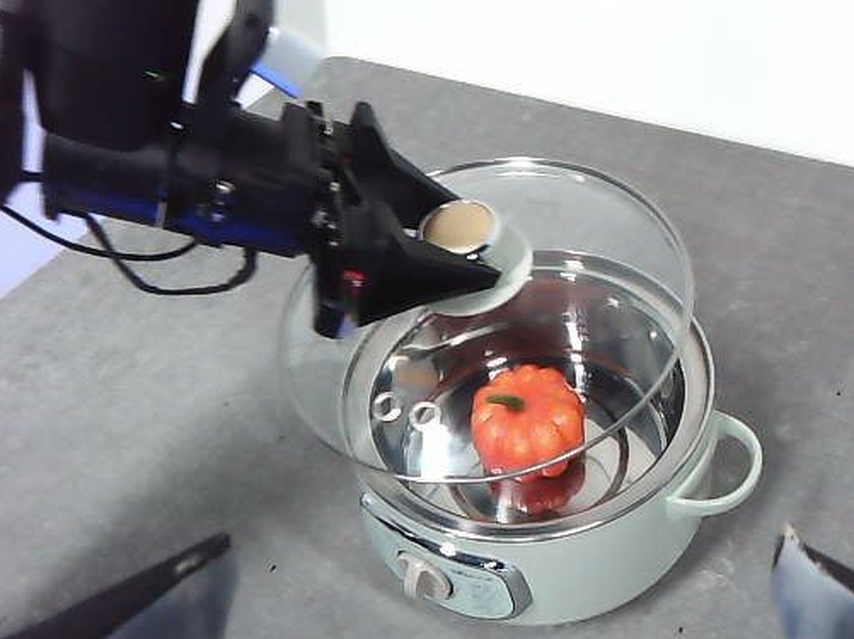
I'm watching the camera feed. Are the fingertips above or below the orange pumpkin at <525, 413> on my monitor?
Below
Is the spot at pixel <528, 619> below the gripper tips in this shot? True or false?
True
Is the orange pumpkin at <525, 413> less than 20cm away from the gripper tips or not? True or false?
False
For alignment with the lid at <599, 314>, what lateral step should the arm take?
6.5cm to the right
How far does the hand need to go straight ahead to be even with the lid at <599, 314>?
41.2cm
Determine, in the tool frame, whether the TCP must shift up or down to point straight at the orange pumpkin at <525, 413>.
Down
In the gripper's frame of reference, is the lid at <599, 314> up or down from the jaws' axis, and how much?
6.3cm down
